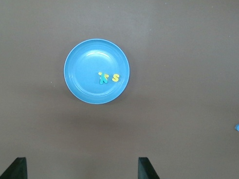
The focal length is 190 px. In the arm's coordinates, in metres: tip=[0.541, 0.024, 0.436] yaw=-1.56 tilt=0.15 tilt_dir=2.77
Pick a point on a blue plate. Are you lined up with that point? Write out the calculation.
Blue plate: pixel (84, 68)
Going straight down, the gripper lands at: (99, 78)
Offset right in the image: about -0.048 m
Offset up in the image: about 0.032 m
Image right, in the arm's axes = (cos(yaw), sin(yaw)) = (cos(-1.56), sin(-1.56)) = (0.011, -1.000)
Image up, in the arm's axes = (-sin(yaw), cos(yaw)) = (1.000, 0.011)
Move = offset right * image right + offset up * image up = -0.048 * (0.011, -1.000) + 0.032 * (1.000, 0.011) = (0.031, 0.048) m
Target = tip + move = (0.541, 0.024) + (0.031, 0.048) = (0.572, 0.072) m
Distance to move = sqrt(0.031^2 + 0.048^2) = 0.057 m
Lined up (within 0.02 m)? 0.057 >= 0.02, so no
